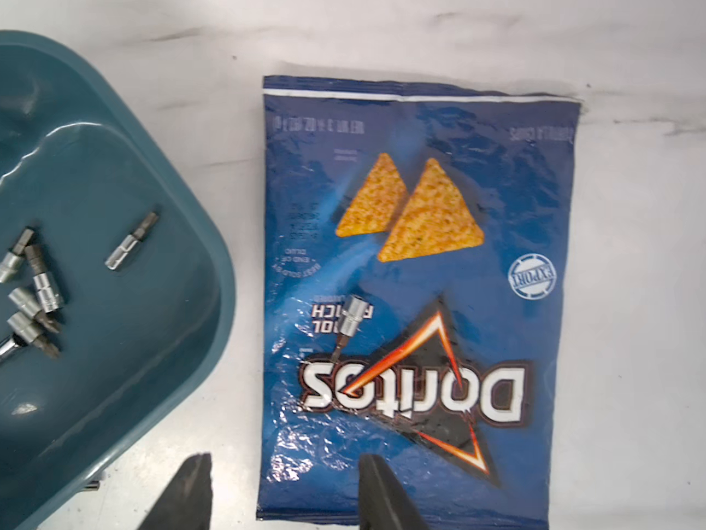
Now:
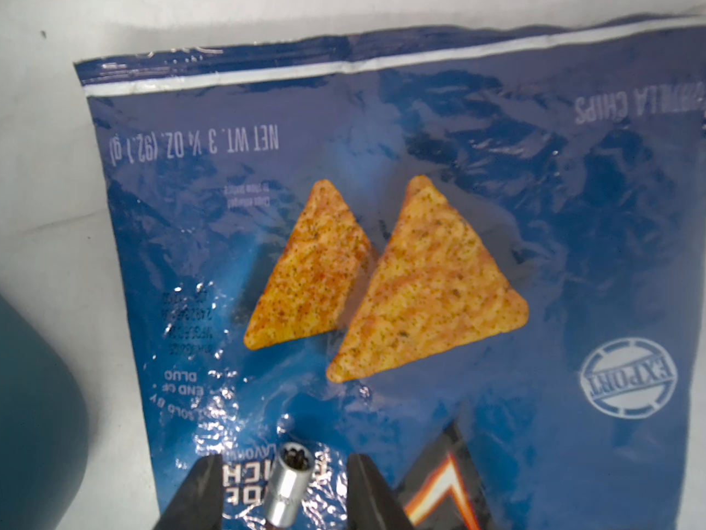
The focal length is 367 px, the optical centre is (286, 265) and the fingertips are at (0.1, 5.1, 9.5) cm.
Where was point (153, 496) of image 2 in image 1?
[263, 328]
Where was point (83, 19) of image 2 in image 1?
[258, 53]
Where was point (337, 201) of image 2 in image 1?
[391, 164]
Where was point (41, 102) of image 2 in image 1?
[226, 94]
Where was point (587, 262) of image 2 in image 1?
[514, 213]
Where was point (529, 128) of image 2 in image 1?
[487, 140]
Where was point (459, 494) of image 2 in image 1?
[442, 332]
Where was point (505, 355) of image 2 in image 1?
[470, 259]
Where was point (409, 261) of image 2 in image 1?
[424, 200]
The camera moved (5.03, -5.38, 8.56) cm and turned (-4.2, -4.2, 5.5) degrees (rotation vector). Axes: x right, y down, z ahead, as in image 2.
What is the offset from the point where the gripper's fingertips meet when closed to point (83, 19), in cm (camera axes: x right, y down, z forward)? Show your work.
Same point in image 1: (258, 53)
Lens distortion: small
Corrected for the turn = (258, 53) rotated by (4.2, 4.2, -5.5) degrees = (262, 19)
Parallax in x = 262 - 83 = 179 px
Pixels from centre = 262 - 286 = -24 px
Depth = (focal length * move right - pixels from centre * move ahead) / parallax = (367 * 5.03 - (-24) * 8.56) / 179 = (1846.01 - (-205.44)) / 179 = 2051.45 / 179 = 11.5 cm
Right of the camera ≈ -6.4 cm
Down from the camera ≈ -7.2 cm
From the fingertips = (right, down, depth) - fingertips = (-6.4, -7.2, 11.5) - (0.1, 5.1, 9.5) = (-6.5, -12.3, 2.0) cm
Between the fingers? no
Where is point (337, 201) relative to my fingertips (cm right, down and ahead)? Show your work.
Same point in image 1: (391, 164)
Lens distortion: small, but non-square pixels can throw off triangulation
Depth by eye ≈ 10.4 cm
Right of the camera = (x - centre x) * depth / focal length = (337 - 286) * 10.4 / 367 = 1.4 cm
Down from the camera = (y - centre y) * depth / focal length = (201 - 265) * 10.4 / 367 = -1.8 cm
From the fingertips = (right, down, depth) - fingertips = (1.4, -1.8, 10.4) - (0.1, 5.1, 9.5) = (1.3, -6.9, 0.9) cm
Between the fingers? no
